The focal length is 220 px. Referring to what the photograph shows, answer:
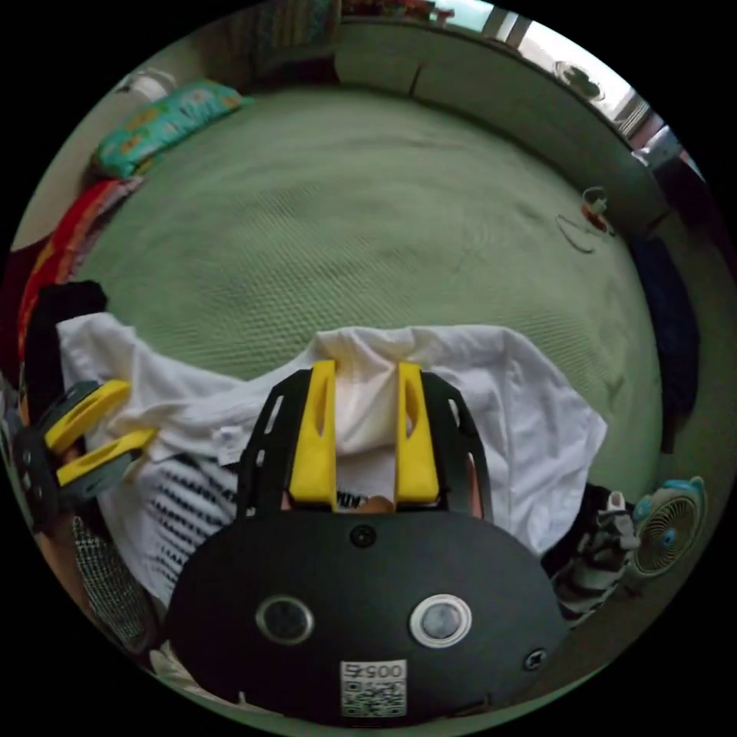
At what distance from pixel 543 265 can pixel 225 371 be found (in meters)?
0.437

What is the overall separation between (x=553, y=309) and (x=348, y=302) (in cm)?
27.6

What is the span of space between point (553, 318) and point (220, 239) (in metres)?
0.430

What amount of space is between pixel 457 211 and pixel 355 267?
19.0 centimetres

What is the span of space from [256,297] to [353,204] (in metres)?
0.163

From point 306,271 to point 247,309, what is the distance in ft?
0.219

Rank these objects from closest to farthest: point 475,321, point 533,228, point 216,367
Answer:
point 216,367, point 475,321, point 533,228

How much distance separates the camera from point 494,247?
0.752 ft

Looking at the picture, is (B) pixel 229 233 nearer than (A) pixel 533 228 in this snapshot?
Yes

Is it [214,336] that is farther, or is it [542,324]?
[542,324]

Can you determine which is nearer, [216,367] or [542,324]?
[216,367]

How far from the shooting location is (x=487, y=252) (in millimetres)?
225

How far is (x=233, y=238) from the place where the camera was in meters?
0.186

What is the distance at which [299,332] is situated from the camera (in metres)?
0.176

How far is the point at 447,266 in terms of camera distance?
0.684ft

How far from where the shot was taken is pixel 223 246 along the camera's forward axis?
182 mm

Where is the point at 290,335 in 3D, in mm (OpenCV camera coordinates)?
(-69, -33, 174)

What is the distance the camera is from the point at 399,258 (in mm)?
203

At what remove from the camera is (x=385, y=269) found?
19.8 cm

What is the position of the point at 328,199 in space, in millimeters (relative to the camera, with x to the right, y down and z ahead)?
(-53, -213, 210)

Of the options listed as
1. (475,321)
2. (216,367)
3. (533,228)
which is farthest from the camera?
(533,228)

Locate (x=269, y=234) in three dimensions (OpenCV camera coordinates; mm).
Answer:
(-111, -152, 191)

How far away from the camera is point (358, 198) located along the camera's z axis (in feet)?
0.707
